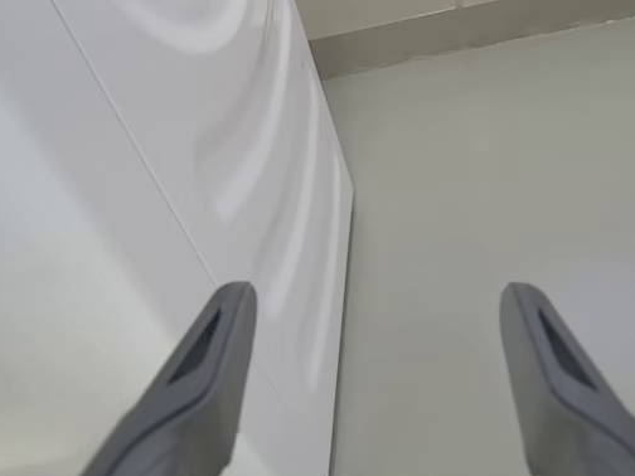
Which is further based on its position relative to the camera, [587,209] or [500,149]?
[500,149]

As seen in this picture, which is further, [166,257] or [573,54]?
[573,54]

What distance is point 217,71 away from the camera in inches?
16.51

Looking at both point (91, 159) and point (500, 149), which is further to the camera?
point (500, 149)

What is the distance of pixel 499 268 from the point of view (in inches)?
26.12

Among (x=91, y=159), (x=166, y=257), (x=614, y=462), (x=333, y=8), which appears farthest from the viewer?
(x=333, y=8)

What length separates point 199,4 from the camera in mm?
406

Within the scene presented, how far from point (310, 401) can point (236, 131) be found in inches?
8.85

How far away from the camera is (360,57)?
1064 millimetres

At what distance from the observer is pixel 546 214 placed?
0.704 metres

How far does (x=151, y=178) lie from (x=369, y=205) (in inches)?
20.37

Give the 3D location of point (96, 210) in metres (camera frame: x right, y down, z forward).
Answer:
(-0.094, -0.011, 0.266)

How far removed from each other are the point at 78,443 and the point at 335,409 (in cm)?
25.9

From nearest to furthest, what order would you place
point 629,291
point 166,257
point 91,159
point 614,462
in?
1. point 614,462
2. point 91,159
3. point 166,257
4. point 629,291

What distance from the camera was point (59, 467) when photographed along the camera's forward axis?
1.379 ft

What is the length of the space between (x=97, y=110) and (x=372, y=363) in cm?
41.7

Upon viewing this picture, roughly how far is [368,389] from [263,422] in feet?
0.711

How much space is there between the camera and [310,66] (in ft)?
2.283

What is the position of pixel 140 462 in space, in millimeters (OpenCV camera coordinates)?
(-21, 26, 72)

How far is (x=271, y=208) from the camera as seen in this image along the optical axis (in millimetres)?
482

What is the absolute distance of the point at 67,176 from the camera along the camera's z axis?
0.253 m

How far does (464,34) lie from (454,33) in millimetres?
17

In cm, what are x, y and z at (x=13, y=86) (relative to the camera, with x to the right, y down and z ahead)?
(-11.0, -5.5, 22.9)
